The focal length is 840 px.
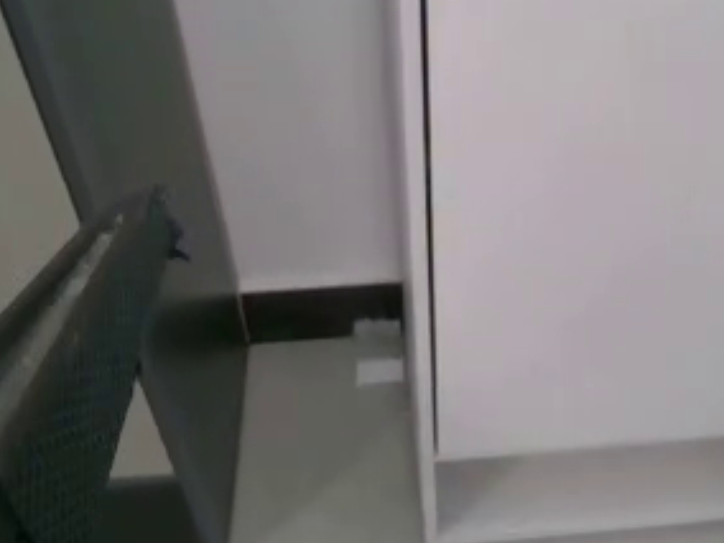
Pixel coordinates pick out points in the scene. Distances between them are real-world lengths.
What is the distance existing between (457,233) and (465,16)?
116mm

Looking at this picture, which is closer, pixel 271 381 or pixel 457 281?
pixel 457 281

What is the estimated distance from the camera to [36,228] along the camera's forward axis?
416mm

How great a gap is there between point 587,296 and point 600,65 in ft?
0.470

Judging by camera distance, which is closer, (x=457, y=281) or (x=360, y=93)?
(x=457, y=281)

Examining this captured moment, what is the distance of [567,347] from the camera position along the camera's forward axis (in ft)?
1.570

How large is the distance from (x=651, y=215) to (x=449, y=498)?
0.306 metres

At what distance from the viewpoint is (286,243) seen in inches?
28.52

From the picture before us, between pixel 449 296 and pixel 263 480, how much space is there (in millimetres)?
301

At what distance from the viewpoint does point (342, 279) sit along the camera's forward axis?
745 mm

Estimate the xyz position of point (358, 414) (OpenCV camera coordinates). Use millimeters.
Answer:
(-1, 121, 712)

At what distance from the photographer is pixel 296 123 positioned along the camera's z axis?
645 mm

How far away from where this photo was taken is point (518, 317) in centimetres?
46.1

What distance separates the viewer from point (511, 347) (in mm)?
477

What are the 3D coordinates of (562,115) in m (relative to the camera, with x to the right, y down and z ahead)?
(0.092, -0.071, 0.373)

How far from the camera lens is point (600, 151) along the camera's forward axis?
387 mm

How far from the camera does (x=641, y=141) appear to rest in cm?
38.3

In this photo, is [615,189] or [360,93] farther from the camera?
[360,93]

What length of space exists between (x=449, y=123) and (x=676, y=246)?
0.147 m

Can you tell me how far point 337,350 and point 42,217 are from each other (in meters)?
0.380

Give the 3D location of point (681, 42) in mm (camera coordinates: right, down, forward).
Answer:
(139, -99, 348)
